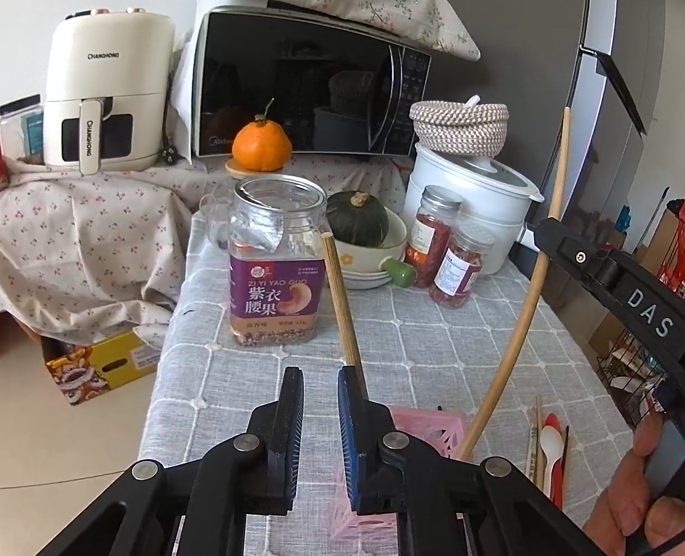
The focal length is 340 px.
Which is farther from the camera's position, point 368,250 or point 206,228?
point 206,228

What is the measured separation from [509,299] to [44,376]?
3.264 ft

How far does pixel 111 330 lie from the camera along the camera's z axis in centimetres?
52.0

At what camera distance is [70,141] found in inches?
14.81

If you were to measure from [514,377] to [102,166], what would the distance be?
0.706 metres

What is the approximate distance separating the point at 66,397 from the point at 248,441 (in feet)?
2.275

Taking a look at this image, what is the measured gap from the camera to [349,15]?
0.442 metres

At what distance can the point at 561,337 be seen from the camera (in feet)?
1.550

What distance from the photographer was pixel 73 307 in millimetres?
456

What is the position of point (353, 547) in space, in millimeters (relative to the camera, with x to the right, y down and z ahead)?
(13, 208, 196)

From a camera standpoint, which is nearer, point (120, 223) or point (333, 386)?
point (333, 386)

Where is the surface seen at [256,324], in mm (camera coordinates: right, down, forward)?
(-88, 48, 334)

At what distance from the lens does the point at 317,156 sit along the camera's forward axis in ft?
2.121

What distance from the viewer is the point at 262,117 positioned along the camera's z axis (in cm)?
40.7

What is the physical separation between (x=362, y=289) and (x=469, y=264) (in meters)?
0.155

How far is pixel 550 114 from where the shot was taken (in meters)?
0.559

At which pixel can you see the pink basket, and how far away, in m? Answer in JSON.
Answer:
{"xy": [432, 428], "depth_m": 0.207}

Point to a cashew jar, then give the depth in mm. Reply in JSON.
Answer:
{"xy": [274, 262], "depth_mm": 295}

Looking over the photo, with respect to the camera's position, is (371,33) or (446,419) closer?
(446,419)
